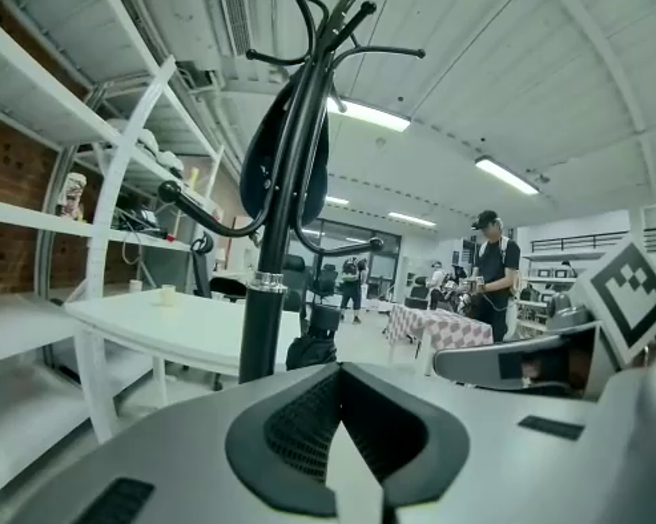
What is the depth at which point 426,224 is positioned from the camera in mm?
4759

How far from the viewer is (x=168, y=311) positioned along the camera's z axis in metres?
0.639

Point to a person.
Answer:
[487,275]

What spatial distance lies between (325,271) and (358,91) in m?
4.101

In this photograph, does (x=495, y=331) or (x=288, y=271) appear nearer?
(x=495, y=331)

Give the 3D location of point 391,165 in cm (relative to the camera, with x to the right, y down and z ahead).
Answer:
(103.5, -158.6, 302.3)

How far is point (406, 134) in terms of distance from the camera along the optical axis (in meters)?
2.223

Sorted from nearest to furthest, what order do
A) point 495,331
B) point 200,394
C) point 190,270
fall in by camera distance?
point 200,394, point 495,331, point 190,270

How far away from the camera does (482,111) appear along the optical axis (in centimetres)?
147.1

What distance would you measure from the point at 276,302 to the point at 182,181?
150.9cm

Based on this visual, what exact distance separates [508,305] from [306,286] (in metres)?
1.999

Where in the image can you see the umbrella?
(313, 342)

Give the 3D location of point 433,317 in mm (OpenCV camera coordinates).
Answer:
(804, 424, 1401)

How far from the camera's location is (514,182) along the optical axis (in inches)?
75.83

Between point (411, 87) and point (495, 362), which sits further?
point (411, 87)

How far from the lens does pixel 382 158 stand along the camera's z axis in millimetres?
2897

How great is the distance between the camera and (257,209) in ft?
0.795

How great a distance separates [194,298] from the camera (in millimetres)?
942

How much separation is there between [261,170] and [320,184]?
11.1 cm
